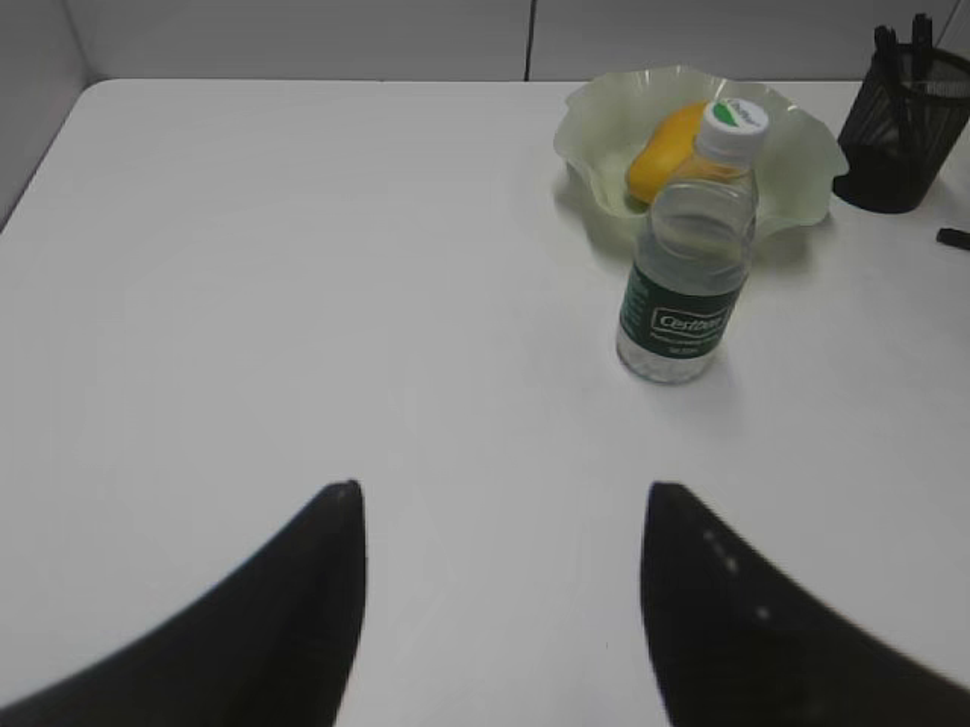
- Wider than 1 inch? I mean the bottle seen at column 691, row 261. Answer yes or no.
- yes
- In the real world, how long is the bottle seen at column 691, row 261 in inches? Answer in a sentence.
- Physically, the bottle seen at column 691, row 261 is about 6.6 inches in length.
